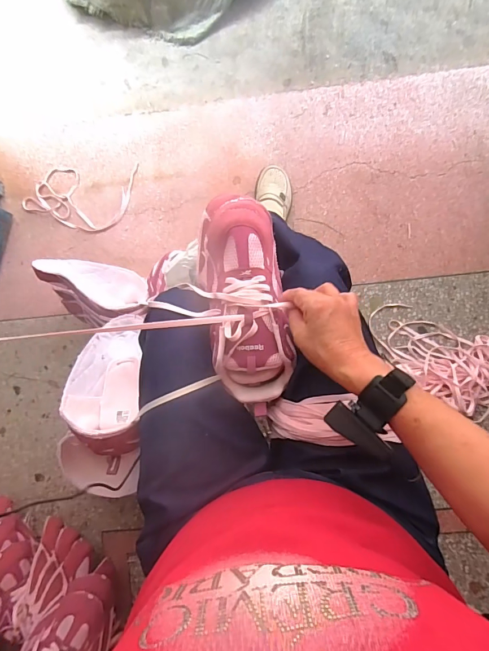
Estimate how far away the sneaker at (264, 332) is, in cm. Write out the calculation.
Opposite edges: (225, 197), (265, 415)
Physical span across the view ≈ 30.4 cm
Span in the image = sqrt((265 - 225)^2 + (415 - 197)^2) = 222 px
Focal length ≈ 380 px
Distance from the camera = focal length * physical span / span in the image = 380 * 30.4 / 222 = 52.0 cm
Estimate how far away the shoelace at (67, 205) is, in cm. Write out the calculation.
Opposite edges: (21, 203), (130, 197)
Physical span across the view ≈ 27.3 cm
Span in the image = sqrt((130 - 21)^2 + (203 - 197)^2) = 109 px
Distance from the camera = focal length * physical span / span in the image = 380 * 27.3 / 109 = 95.2 cm
